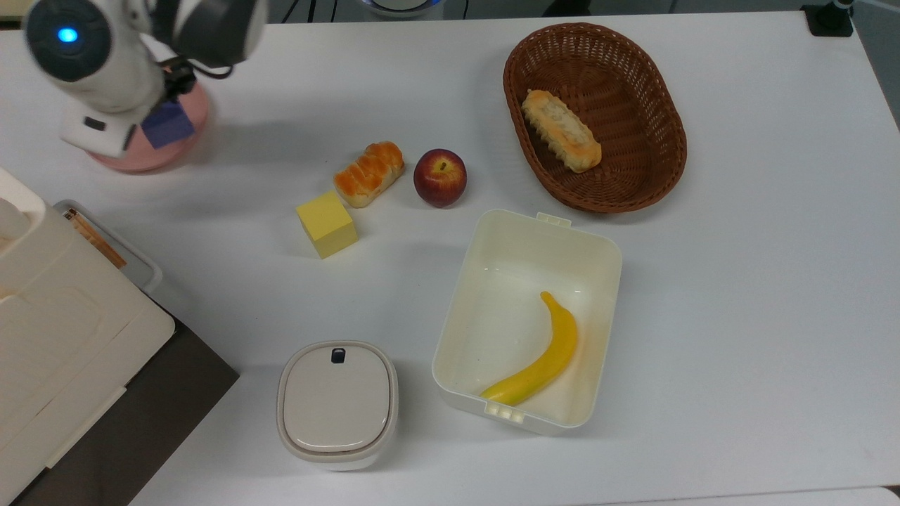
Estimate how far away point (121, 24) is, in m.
0.525
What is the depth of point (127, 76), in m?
0.557
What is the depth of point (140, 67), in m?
0.573
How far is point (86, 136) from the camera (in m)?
0.652
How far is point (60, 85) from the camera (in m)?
0.543
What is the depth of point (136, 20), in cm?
57.8
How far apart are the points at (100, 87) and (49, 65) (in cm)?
4.0
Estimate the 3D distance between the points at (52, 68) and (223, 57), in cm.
14.2
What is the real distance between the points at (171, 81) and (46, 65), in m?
0.253
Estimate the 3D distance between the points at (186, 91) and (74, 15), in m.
0.303
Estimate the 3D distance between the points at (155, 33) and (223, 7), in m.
0.077
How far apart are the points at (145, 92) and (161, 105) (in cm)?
10.2
